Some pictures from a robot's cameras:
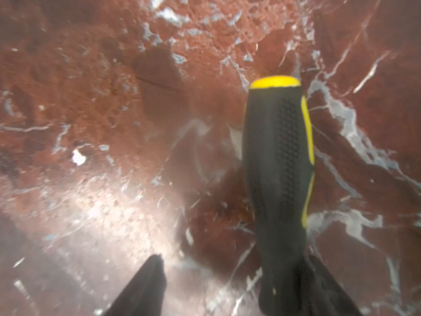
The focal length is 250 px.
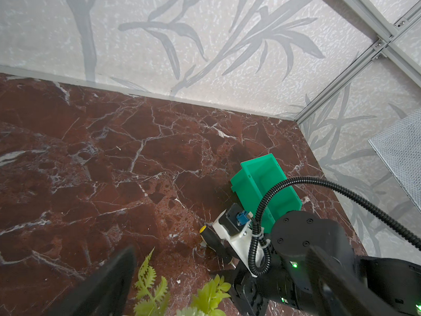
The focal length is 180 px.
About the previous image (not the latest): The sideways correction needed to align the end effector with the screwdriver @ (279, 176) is 0.018 meters to the right.
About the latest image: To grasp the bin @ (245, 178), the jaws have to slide right.
